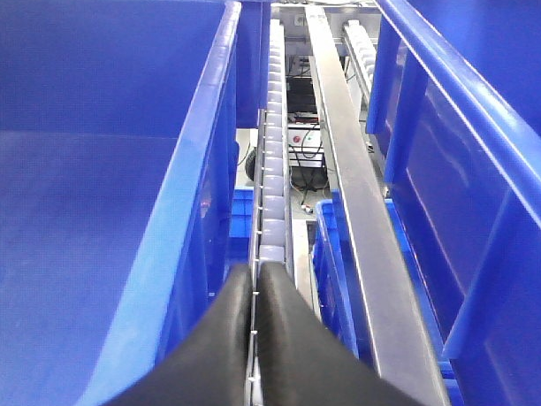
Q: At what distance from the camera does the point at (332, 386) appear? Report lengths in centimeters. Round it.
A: 7 cm
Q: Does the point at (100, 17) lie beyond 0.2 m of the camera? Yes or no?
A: Yes
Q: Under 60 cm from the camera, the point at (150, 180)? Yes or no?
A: Yes
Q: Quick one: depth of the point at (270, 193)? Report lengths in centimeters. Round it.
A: 46 cm
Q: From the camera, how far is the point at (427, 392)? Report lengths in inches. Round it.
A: 9 in
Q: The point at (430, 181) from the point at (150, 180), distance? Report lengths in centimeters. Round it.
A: 27 cm
